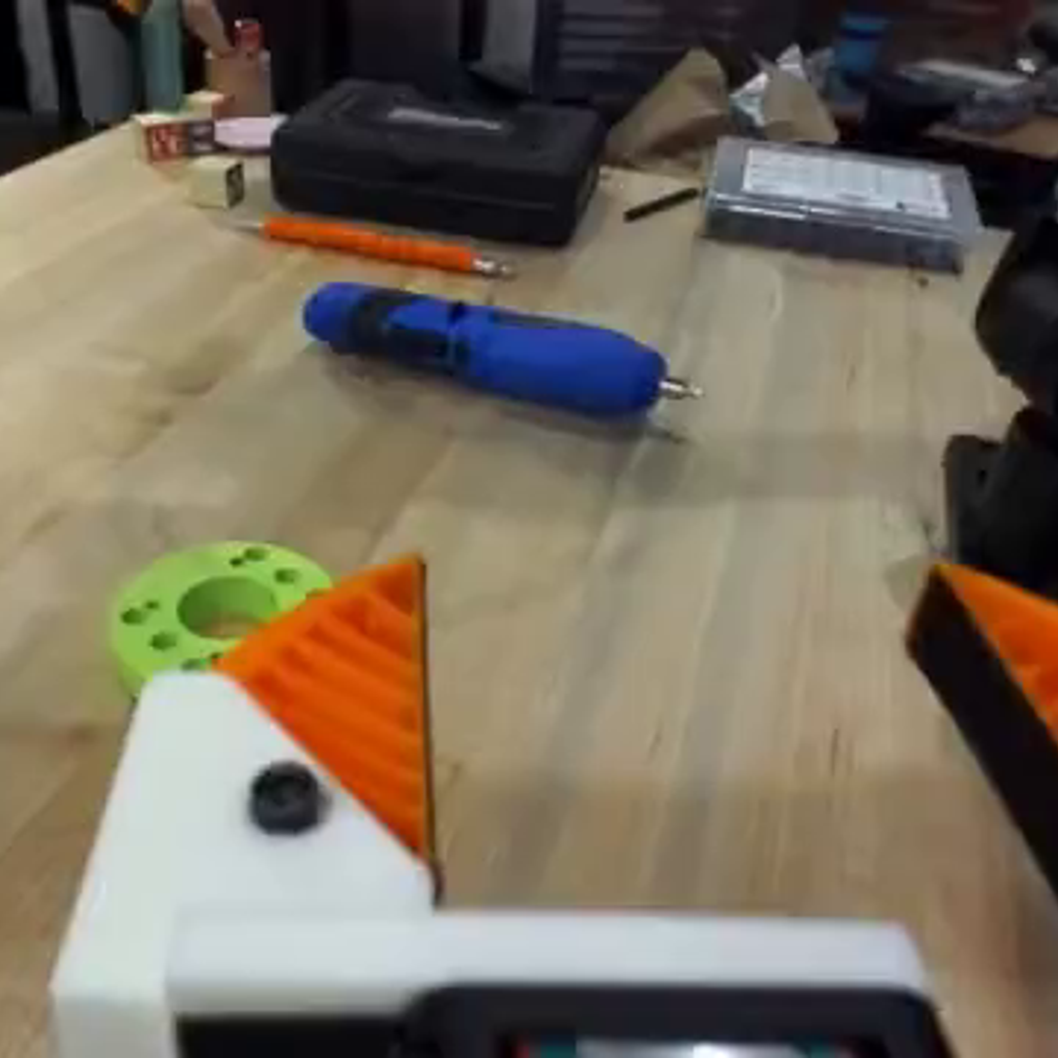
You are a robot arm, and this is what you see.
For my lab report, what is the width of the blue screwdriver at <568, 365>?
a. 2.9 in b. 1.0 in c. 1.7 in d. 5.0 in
c.
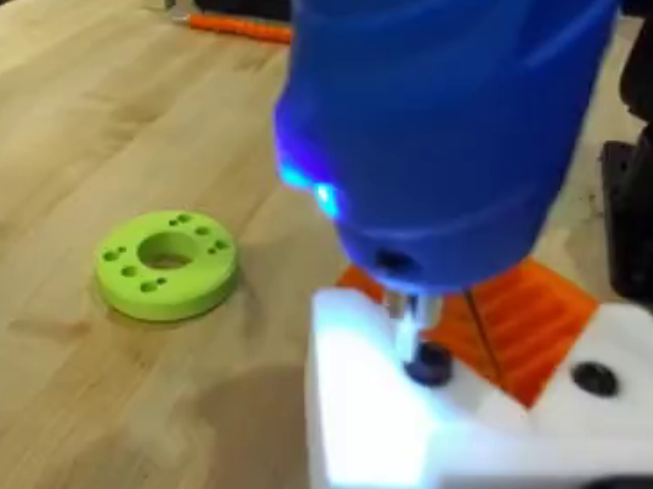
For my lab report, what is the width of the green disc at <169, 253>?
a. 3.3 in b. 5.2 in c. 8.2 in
a.
